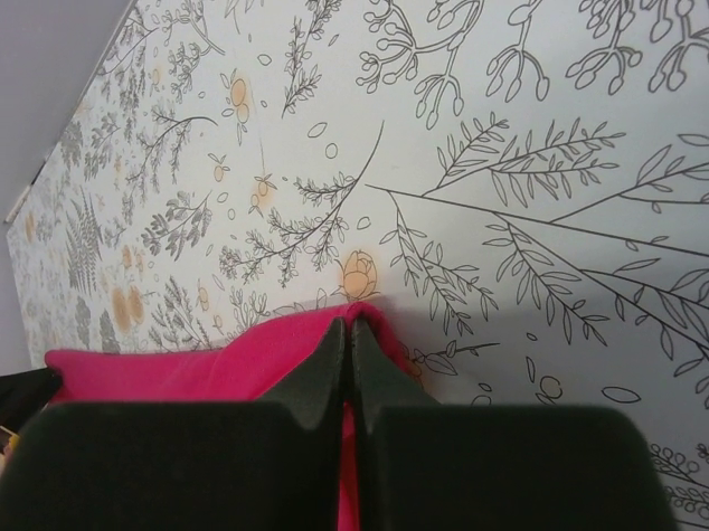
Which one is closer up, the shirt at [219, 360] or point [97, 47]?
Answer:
The closer one is the shirt at [219, 360].
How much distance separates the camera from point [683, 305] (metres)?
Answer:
Point [683, 305] sits about 0.092 m away.
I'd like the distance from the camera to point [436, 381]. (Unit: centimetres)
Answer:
14.2 cm from the camera.
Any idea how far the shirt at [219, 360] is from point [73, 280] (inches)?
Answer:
Best guess: 13.3 in.
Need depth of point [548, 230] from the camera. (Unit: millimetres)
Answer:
About 111 mm.
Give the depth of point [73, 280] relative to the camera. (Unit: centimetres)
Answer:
47.7 cm.
